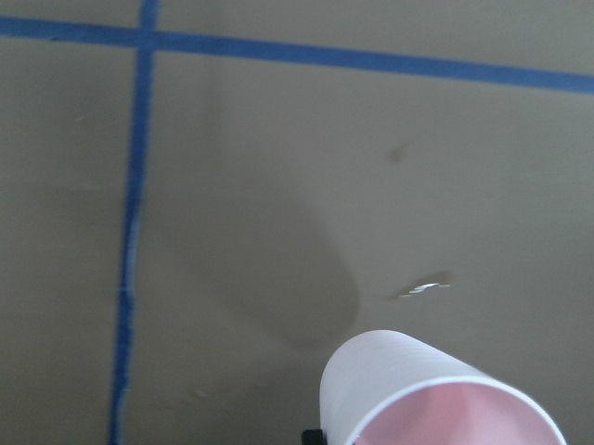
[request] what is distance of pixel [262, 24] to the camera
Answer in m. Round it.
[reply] 0.23 m from the camera.
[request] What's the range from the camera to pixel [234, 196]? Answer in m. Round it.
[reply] Approximately 0.25 m.
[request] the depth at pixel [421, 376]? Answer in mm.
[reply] 177 mm, roughly.
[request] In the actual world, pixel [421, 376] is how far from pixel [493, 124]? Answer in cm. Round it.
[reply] Roughly 15 cm in a straight line.
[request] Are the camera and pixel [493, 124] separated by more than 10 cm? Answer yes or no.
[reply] Yes.
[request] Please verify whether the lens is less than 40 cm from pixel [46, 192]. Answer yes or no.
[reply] Yes.
